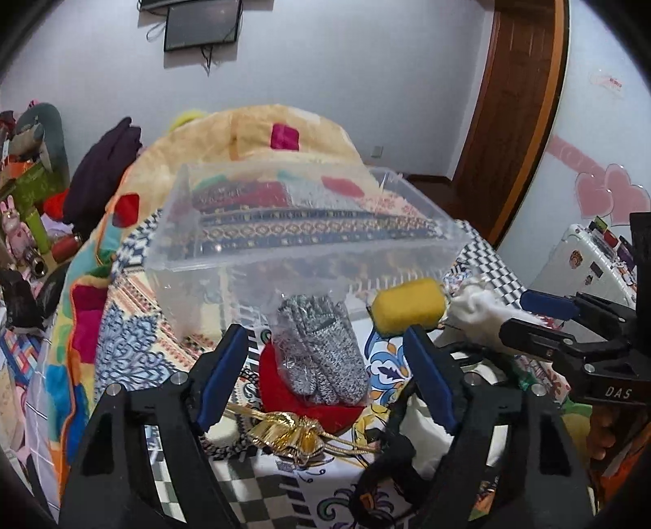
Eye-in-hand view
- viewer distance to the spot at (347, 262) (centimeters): 16.4
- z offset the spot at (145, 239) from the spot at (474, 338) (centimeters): 8.0
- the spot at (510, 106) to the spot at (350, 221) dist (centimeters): 202.6
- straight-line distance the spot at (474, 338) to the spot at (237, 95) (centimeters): 152.9
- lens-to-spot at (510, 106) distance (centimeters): 124.6
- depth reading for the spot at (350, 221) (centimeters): 32.9
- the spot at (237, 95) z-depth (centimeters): 112.7
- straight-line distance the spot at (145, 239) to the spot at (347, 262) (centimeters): 23.6
